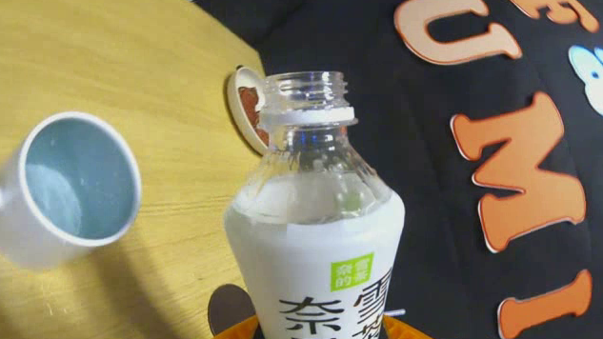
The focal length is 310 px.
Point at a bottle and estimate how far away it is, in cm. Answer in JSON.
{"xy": [314, 214], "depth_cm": 8.3}
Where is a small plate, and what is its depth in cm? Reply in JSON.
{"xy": [243, 79], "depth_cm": 60.9}
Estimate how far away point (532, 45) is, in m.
0.621
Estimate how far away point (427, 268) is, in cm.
67.1
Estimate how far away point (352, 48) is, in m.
0.743
